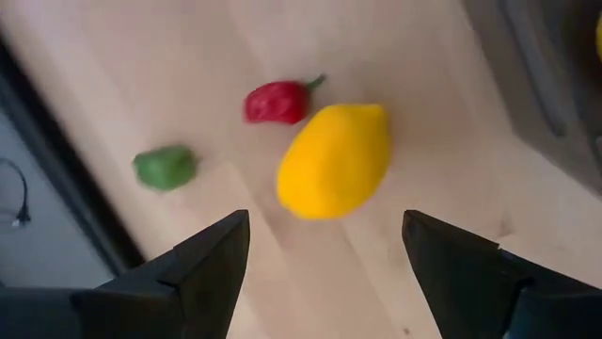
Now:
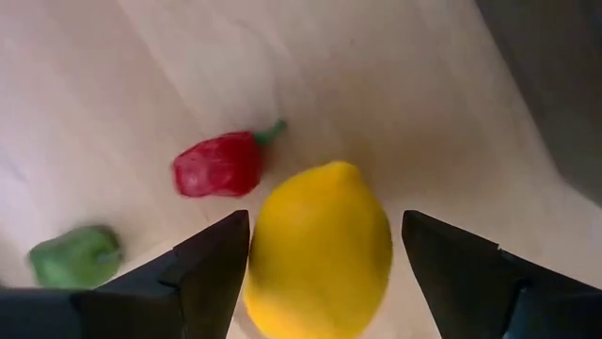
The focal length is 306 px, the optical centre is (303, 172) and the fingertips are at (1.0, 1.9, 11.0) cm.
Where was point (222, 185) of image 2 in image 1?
[278, 116]
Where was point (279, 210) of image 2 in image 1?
[317, 132]
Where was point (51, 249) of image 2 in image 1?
[154, 153]
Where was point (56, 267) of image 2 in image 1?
[157, 165]
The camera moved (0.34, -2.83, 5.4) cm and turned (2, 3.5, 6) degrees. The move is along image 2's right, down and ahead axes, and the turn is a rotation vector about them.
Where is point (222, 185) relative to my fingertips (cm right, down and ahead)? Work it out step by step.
Match in image 1: (278, 116)
Lens distortion: small
Corrected for the turn = (278, 116) rotated by (-2, -3.5, -6) degrees = (254, 130)
Disparity in y = 130 - 185 = -55 px
Pixels from centre = 130 - 172 = -42 px
Depth = (focal length × move down - pixels from centre × move ahead) / disparity = (306 × (-2.83) - (-42) × 5.4) / (-55) = (-865.98 - (-226.8)) / (-55) = -639.18 / (-55) = 11.6 cm
Right of the camera = (x - centre x) × depth / focal length = (222 - 303) × 11.6 / 306 = -3.1 cm
Down from the camera = (y - centre y) × depth / focal length = (185 - 172) × 11.6 / 306 = 0.5 cm
From the fingertips = (right, down, depth) - fingertips = (-3.1, 0.5, 11.6) - (1.0, 1.9, 11.0) = (-4.1, -1.4, 0.6) cm
Would closing now pinch that exact spot? maybe
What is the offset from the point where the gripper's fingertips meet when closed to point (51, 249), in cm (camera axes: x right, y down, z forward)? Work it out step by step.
Match in image 1: (154, 153)
Lens distortion: small
Corrected for the turn = (154, 153) rotated by (-2, -3.5, -6) degrees = (130, 180)
Disparity in x = 130 - 51 = 79 px
Pixels from centre = 130 - 303 = -173 px
Depth = (focal length × move right - pixels from centre × move ahead) / disparity = (306 × 0.34 - (-173) × 5.4) / 79 = (104.04 - (-934.2)) / 79 = 1038.24 / 79 = 13.1 cm
Right of the camera ≈ -11.0 cm
Down from the camera ≈ 3.3 cm
From the fingertips = (right, down, depth) - fingertips = (-11.0, 3.3, 13.1) - (1.0, 1.9, 11.0) = (-12.0, 1.4, 2.1) cm
Would closing now pinch that exact spot? no
